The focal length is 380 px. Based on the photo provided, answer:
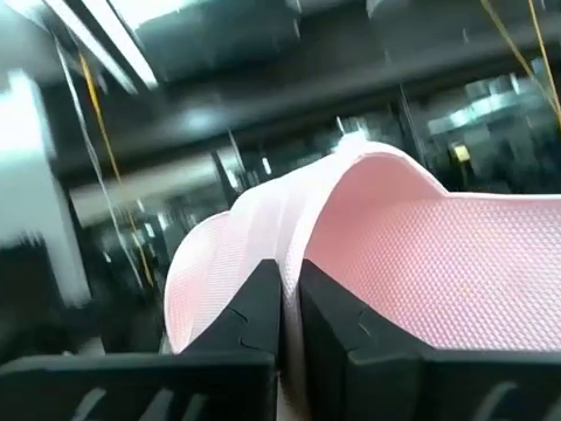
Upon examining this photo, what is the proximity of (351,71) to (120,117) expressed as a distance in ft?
6.30

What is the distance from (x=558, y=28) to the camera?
3.17 meters

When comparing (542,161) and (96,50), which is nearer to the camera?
(96,50)

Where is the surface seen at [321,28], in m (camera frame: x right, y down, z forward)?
(0.331, -1.475, 3.092)

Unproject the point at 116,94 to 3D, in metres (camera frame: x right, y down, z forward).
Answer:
(-1.347, -0.954, 3.005)

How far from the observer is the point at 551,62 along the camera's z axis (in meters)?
3.19

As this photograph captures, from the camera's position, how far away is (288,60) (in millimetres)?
3076

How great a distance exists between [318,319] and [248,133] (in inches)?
122.75

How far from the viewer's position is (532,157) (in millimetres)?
3255

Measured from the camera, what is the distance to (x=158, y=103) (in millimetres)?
3022

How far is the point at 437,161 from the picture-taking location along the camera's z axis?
10.660 ft

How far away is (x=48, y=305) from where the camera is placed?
2.63m

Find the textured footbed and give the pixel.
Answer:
[458,253]

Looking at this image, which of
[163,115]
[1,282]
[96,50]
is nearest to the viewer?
[96,50]

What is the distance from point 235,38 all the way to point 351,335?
2716mm

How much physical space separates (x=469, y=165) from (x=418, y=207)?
346.6 cm

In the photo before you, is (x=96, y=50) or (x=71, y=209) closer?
(x=96, y=50)

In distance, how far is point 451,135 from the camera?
3240mm
